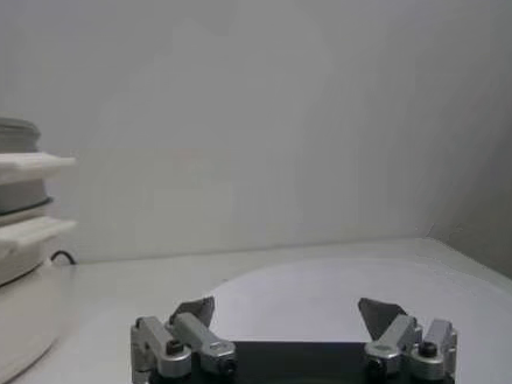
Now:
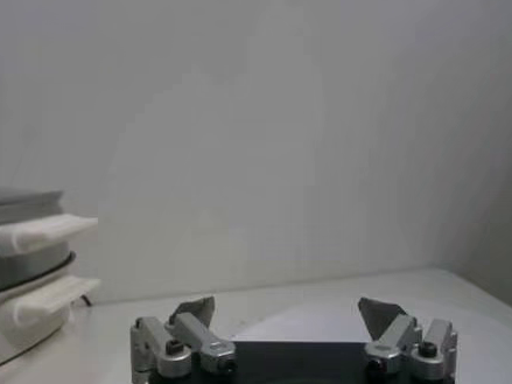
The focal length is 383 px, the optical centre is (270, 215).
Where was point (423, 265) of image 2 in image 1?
[410, 232]
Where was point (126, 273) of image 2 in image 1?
[110, 232]
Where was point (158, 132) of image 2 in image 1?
[144, 88]
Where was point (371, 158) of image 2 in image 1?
[362, 121]
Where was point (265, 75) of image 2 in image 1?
[256, 31]
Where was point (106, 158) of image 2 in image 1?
[91, 113]
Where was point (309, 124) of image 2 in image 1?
[300, 84]
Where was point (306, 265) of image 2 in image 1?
[292, 229]
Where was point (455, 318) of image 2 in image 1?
[437, 274]
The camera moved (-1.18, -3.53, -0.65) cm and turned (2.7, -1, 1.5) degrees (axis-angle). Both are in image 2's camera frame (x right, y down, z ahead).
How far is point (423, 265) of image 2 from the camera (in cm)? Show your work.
Same point in image 1: (410, 232)
Lens distortion: small
Corrected for the turn = (410, 232) rotated by (-2.7, 1, -1.5) degrees = (419, 247)
Disparity in y = 247 - 265 = -18 px
Pixels from centre = 247 - 215 = 32 px
Depth = (focal length * move down - pixels from centre * move ahead) / disparity = (383 * (-3.53) - 32 * (-0.65)) / (-18) = (-1351.99 - (-20.8)) / (-18) = -1331.19 / (-18) = 74.0 cm
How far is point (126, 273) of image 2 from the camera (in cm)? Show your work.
Same point in image 1: (110, 232)
Lens distortion: small
Corrected for the turn = (110, 232) rotated by (-2.7, 1, -1.5) degrees = (118, 254)
Disparity in y = 254 - 273 = -19 px
Pixels from centre = 254 - 215 = 39 px
Depth = (focal length * move down - pixels from centre * move ahead) / disparity = (383 * (-3.53) - 39 * (-0.65)) / (-19) = (-1351.99 - (-25.35)) / (-19) = -1326.64 / (-19) = 69.8 cm
